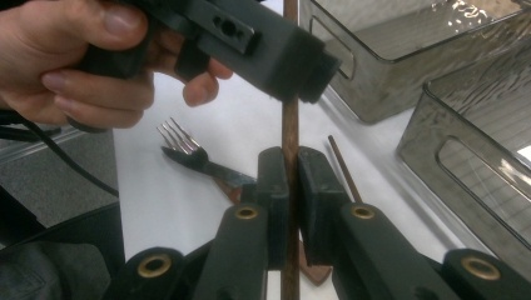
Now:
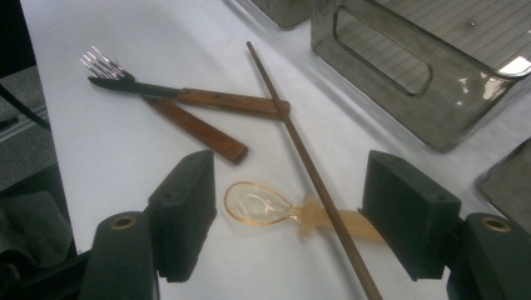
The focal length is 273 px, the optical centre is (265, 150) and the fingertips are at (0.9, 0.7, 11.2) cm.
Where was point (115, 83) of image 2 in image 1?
[188, 158]
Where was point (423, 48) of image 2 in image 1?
out of view
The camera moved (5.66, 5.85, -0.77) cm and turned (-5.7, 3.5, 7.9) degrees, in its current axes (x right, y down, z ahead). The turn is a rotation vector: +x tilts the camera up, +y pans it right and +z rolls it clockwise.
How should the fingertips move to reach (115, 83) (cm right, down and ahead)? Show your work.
Match in image 1: (188, 158)
Lens distortion: small
Corrected for the turn = (188, 158) rotated by (5.7, -3.5, -7.9) degrees = (170, 143)
Parallax in y = 143 − 83 = 60 px
Pixels from centre = 143 − 150 = -7 px
Depth = (focal length × move down − pixels from centre × move ahead) ÷ parallax = (273 × 5.85 − (-7) × (-0.77)) ÷ 60 = (1597.05 − 5.39) ÷ 60 = 1591.66 ÷ 60 = 26.5 cm
Right of the camera = (x − centre x) × depth ÷ focal length = (115 − 265) × 26.5 ÷ 273 = -14.6 cm
Down from the camera = (y − centre y) × depth ÷ focal length = (83 − 150) × 26.5 ÷ 273 = -6.5 cm
Offset = (right, down, depth) − fingertips = (-14.6, -6.5, 26.5) − (0.9, 0.7, 11.2) = (-15.5, -7.2, 15.3) cm
If I closed now, would that point be between the fingertips? no
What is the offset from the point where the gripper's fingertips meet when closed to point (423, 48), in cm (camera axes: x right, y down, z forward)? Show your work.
Match in image 1: out of view, so can't triangulate
Depth by eye ≈ 15.2 cm
Right of the camera ≈ 8.9 cm
Down from the camera ≈ -5.8 cm
Offset = (right, down, depth) − fingertips = (8.9, -5.8, 15.2) − (0.9, 0.7, 11.2) = (8.0, -6.5, 4.0) cm
If I closed now, would that point be between the fingertips? no
